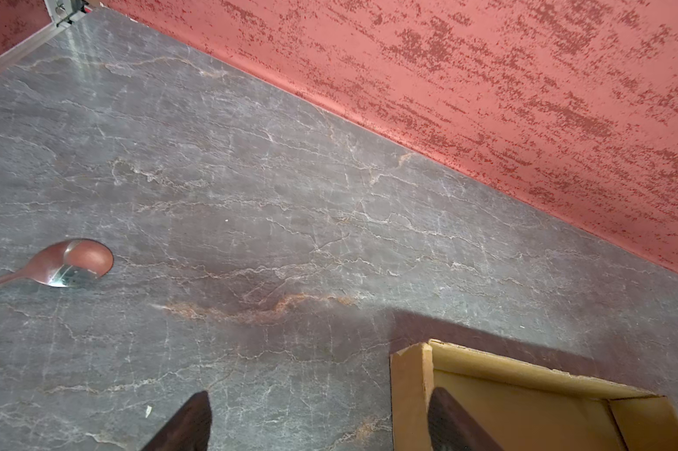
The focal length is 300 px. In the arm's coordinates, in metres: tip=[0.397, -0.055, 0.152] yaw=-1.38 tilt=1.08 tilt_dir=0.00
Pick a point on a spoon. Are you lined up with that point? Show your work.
Spoon: pixel (75, 263)
Spot straight below the gripper: (246, 429)
Offset right in the image ≈ -0.135 m
Offset up in the image ≈ 0.096 m
Image right, in the arm's axes = (cos(yaw), sin(yaw)) = (cos(-1.38), sin(-1.38)) = (0.190, -0.982)
Image up, in the arm's axes = (-sin(yaw), cos(yaw)) = (0.982, 0.190)
Move = offset right · image right + offset up · image up = -0.135 · (0.190, -0.982) + 0.096 · (0.982, 0.190) = (0.069, 0.151) m
Goal = tip + move = (0.397, -0.055) + (0.069, 0.151) = (0.466, 0.096) m
Distance to move = √(0.069² + 0.151²) = 0.166 m
Lined up (within 0.02 m)? 0.166 ≥ 0.02, so no
